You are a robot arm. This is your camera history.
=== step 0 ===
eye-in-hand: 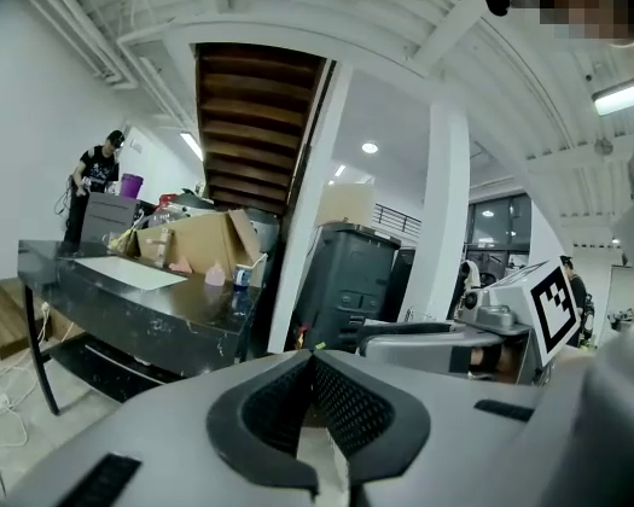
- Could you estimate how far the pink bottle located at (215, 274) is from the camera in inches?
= 25.9
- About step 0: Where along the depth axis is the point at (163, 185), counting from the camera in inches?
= 111.1
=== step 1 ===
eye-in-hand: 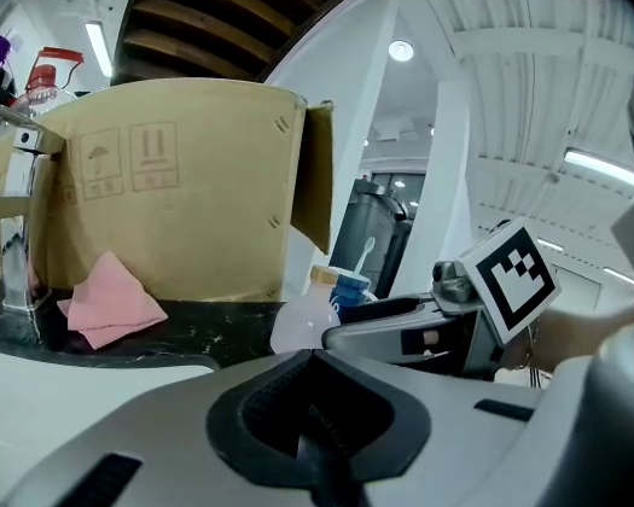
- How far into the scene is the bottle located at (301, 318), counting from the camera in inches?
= 7.0
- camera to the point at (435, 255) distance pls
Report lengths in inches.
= 42.9
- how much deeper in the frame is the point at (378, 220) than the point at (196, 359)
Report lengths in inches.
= 31.7
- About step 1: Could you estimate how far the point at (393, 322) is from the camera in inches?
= 5.0
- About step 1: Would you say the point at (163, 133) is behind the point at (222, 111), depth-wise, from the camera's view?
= no
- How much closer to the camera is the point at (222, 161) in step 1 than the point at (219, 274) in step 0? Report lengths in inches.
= 19.3
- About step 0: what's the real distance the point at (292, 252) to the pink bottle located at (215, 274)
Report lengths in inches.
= 19.6
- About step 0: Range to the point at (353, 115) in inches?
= 96.6
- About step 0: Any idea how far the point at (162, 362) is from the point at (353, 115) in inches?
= 132.9
